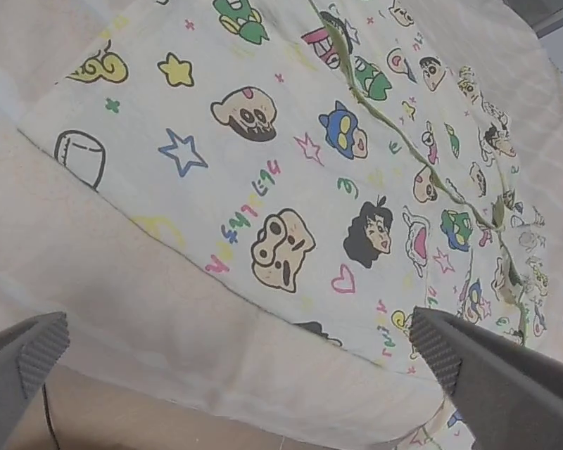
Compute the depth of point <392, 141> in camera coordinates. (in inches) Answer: About 12.4 in.
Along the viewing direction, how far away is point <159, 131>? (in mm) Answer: About 174 mm.
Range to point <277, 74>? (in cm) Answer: About 23.4 cm.
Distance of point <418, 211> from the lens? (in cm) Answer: About 32.4 cm.
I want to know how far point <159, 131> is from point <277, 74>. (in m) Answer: About 0.102 m.
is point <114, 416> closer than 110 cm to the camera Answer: Yes.
